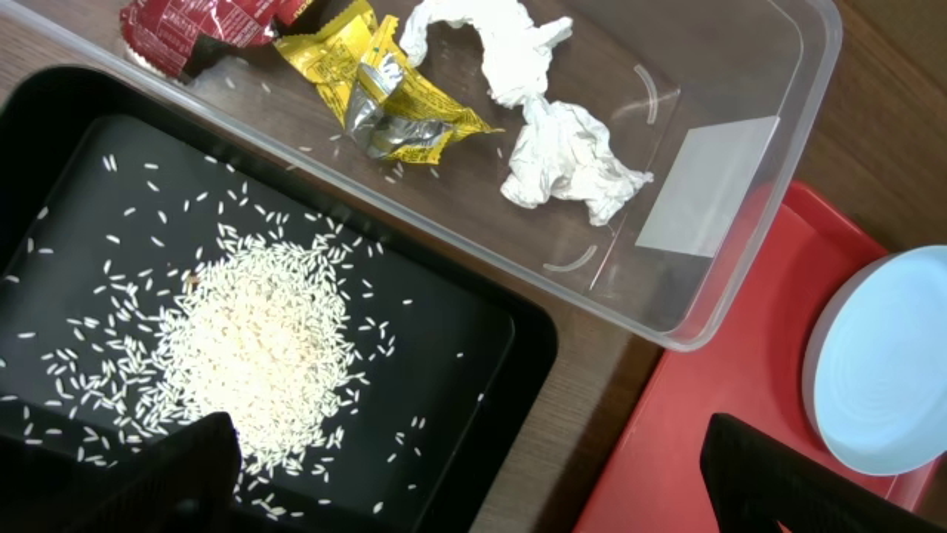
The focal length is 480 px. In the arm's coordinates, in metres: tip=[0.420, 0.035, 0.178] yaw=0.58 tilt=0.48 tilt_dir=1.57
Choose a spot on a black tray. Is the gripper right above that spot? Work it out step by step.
Black tray: at (77, 117)
Where the gripper would land: (381, 308)
Gap right in the image ≈ -0.141 m
Gap up in the image ≈ 0.093 m
Image right, in the arm's axes = (cos(yaw), sin(yaw)) = (cos(0.58), sin(0.58)) = (0.836, 0.548)
Image up, in the arm's axes = (-sin(yaw), cos(yaw)) = (-0.548, 0.836)
Move = gap right * image right + gap up * image up = -0.141 * (0.836, 0.548) + 0.093 * (-0.548, 0.836) = (-0.169, 0.000) m
Target = tip + move = (0.420, 0.035) + (-0.169, 0.000) = (0.251, 0.035) m
Length of the move = sqrt((-0.169)^2 + 0.000^2) = 0.169 m
Lined up (within 0.02 m)? 0.169 >= 0.02, so no
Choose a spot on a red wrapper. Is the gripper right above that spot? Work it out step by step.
Red wrapper: at (166, 24)
Where the gripper would land: (381, 308)
Gap right in the image ≈ -0.100 m
Gap up in the image ≈ 0.135 m
Image right, in the arm's axes = (cos(yaw), sin(yaw)) = (cos(0.58), sin(0.58)) = (0.836, 0.548)
Image up, in the arm's axes = (-sin(yaw), cos(yaw)) = (-0.548, 0.836)
Move = gap right * image right + gap up * image up = -0.100 * (0.836, 0.548) + 0.135 * (-0.548, 0.836) = (-0.158, 0.058) m
Target = tip + move = (0.420, 0.035) + (-0.158, 0.058) = (0.262, 0.093) m
Length of the move = sqrt((-0.158)^2 + 0.058^2) = 0.168 m
Lined up (within 0.02 m)? 0.168 >= 0.02, so no
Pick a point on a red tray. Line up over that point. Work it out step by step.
Red tray: at (734, 378)
Where the gripper would land: (381, 308)
Gap right in the image ≈ 0.256 m
Gap up in the image ≈ -0.059 m
Image right, in the arm's axes = (cos(yaw), sin(yaw)) = (cos(0.58), sin(0.58)) = (0.836, 0.548)
Image up, in the arm's axes = (-sin(yaw), cos(yaw)) = (-0.548, 0.836)
Move = gap right * image right + gap up * image up = 0.256 * (0.836, 0.548) + (-0.059) * (-0.548, 0.836) = (0.246, 0.091) m
Target = tip + move = (0.420, 0.035) + (0.246, 0.091) = (0.666, 0.126) m
Length of the move = sqrt(0.246^2 + 0.091^2) = 0.262 m
Lined up already (within 0.02 m)? 0.262 >= 0.02, so no
